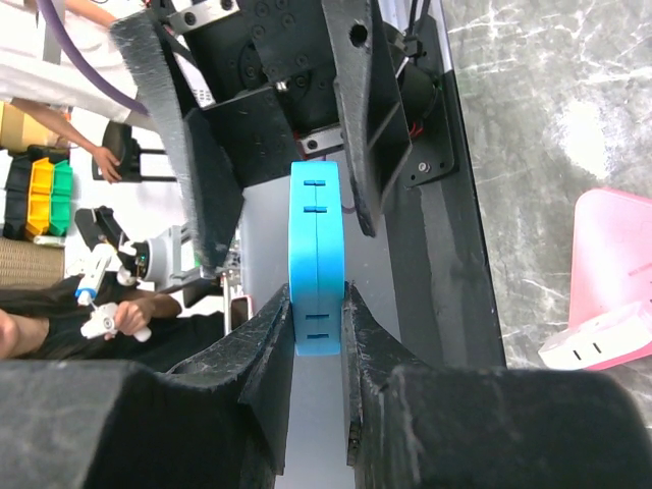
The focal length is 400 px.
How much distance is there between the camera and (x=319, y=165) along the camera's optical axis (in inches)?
5.50

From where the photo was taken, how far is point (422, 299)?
0.446 metres

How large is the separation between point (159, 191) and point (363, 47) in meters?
2.280

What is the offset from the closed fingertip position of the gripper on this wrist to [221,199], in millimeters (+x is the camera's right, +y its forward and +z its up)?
(-48, 43, 39)

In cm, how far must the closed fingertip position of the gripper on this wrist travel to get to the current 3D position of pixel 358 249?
38.4

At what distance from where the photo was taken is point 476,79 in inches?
16.66

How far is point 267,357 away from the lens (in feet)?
0.271

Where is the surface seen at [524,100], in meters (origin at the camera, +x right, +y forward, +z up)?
(0.183, 0.381, 0.136)

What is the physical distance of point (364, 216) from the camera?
154mm

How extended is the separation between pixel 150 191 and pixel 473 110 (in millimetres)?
2109

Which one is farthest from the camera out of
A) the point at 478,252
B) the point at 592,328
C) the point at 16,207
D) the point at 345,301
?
the point at 16,207

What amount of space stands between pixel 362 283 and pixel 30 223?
196.6 cm

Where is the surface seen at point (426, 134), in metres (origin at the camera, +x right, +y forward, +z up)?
(0.106, 0.456, 0.123)

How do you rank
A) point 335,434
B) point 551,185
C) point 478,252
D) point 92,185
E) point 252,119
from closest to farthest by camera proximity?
point 335,434
point 252,119
point 551,185
point 478,252
point 92,185

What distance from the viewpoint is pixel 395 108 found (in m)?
0.194

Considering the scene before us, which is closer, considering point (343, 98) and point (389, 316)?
point (343, 98)

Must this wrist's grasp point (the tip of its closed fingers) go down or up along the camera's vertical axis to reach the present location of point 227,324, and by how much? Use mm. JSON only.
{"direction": "down", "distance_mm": 146}

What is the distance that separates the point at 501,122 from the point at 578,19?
10.3 cm

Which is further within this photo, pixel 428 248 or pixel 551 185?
pixel 428 248

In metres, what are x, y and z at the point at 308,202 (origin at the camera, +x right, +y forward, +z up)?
(-0.008, 0.128, 0.013)

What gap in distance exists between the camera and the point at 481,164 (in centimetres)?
41.1

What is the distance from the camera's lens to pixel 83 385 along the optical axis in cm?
3.3

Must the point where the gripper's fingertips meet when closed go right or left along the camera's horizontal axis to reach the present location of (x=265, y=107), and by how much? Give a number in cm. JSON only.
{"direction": "left", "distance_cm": 3.0}

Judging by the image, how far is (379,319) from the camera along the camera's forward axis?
492 millimetres

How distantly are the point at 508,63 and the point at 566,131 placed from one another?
0.099m

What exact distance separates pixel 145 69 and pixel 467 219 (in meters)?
0.330

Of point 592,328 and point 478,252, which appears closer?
point 592,328
